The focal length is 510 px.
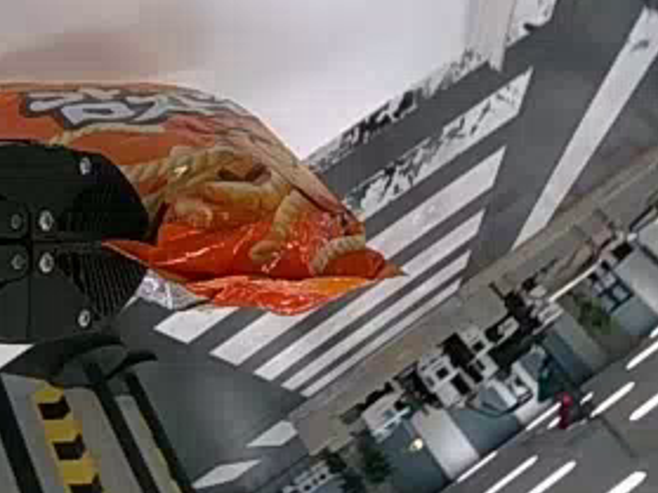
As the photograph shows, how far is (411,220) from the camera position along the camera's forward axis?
333.0cm

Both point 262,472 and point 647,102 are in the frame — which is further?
point 262,472

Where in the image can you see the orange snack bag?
(237, 211)

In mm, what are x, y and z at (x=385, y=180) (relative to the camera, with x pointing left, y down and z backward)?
(-283, -336, -2617)

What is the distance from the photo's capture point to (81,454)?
2075 mm

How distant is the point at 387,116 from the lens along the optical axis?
7.030 ft

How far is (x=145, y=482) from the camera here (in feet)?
6.551

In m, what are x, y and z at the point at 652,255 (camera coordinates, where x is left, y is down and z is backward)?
(-8.321, 0.241, -13.505)

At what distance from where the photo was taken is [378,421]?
8.881 m

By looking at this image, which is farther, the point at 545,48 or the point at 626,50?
the point at 626,50

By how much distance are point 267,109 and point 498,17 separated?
0.249 meters

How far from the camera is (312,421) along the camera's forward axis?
6.435 metres

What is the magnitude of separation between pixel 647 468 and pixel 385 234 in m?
4.579

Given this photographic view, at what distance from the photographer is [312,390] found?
5959 millimetres

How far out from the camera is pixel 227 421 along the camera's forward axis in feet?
15.383

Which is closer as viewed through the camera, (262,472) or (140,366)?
(140,366)

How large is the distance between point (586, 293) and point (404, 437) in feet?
20.203

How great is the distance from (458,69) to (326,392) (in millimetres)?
5110
